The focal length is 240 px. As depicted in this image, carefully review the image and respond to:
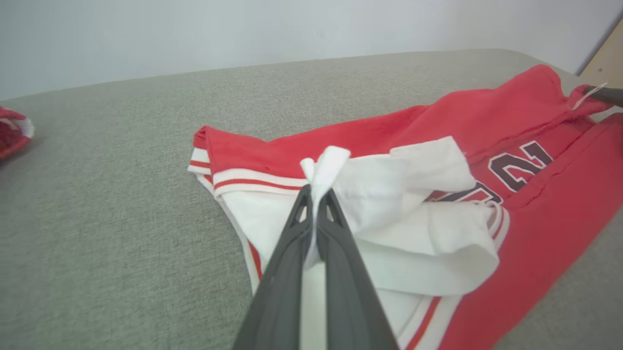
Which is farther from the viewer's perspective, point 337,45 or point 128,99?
point 337,45

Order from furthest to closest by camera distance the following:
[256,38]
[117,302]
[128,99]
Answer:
[256,38] → [128,99] → [117,302]

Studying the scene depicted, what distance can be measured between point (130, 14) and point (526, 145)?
57.4cm

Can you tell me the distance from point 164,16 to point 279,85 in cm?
28.5

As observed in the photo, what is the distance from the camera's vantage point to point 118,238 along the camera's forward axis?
13.9 centimetres

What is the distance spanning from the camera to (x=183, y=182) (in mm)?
169

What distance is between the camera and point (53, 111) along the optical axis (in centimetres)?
22.8

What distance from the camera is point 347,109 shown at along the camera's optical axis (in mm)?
247

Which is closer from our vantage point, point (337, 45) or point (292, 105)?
point (292, 105)

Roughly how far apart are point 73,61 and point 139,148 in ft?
1.208

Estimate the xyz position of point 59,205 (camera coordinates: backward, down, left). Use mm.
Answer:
(-151, 14, 169)

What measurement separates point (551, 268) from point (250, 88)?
307 millimetres

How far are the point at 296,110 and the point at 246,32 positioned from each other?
1.048ft

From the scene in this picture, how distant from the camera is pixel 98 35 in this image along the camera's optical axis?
1.205 ft

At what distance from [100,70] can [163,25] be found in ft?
0.453

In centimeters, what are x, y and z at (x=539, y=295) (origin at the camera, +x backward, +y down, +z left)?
(-13.9, 6.9, -14.1)

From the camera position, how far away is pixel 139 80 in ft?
0.932

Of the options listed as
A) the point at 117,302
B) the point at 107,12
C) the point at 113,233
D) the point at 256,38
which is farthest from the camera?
the point at 256,38

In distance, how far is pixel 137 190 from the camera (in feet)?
0.532

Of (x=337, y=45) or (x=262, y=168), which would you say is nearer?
(x=262, y=168)

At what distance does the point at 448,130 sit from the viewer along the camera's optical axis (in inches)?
8.20

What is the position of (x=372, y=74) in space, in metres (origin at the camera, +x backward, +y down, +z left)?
(-0.327, -0.153, -0.084)

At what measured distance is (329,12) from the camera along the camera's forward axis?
47.6 cm
